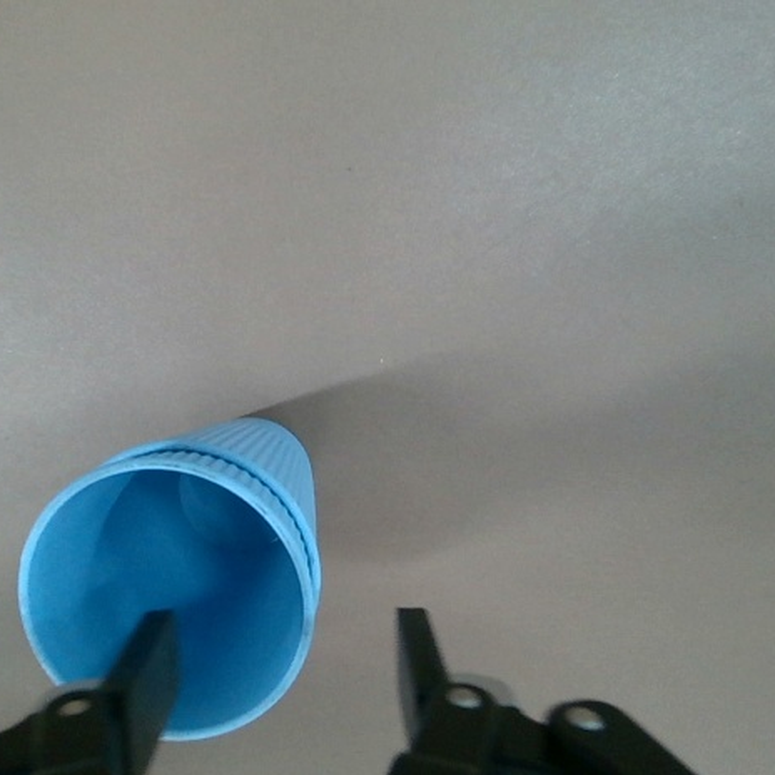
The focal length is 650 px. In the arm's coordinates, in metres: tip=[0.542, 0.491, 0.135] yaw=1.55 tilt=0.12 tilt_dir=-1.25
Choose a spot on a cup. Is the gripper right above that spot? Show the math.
Cup: pixel (196, 525)
Spot straight below the gripper: (285, 638)
Gap right in the picture ~ -0.058 m
Gap up in the picture ~ -0.010 m, after correcting for the viewing angle (in raw pixels, the point is above the landing spot)
Picture right, in the arm's axes = (cos(yaw), sin(yaw)) = (cos(1.55), sin(1.55)) = (0.021, 1.000)
Picture up, in the arm's axes = (-sin(yaw), cos(yaw)) = (-1.000, 0.021)
Move = gap right * picture right + gap up * picture up = -0.058 * (0.021, 1.000) + (-0.010) * (-1.000, 0.021) = (0.009, -0.058) m
Target = tip + move = (0.542, 0.491) + (0.009, -0.058) = (0.551, 0.433) m
Length of the move = sqrt(0.009**2 + (-0.058)**2) = 0.059 m
Lined up (within 0.02 m)? 0.059 >= 0.02, so no
